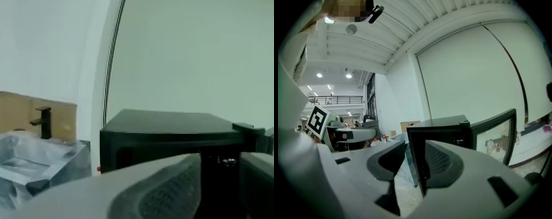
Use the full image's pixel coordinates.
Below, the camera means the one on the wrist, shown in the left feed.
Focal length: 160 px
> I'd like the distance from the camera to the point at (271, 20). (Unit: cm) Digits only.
94.4
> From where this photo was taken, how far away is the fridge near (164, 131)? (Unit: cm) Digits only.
36.1
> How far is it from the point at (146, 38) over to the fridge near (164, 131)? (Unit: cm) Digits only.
90.0
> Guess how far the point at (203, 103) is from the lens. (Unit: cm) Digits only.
111.8
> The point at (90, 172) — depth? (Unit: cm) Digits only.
99.9
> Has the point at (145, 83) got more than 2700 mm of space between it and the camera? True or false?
false
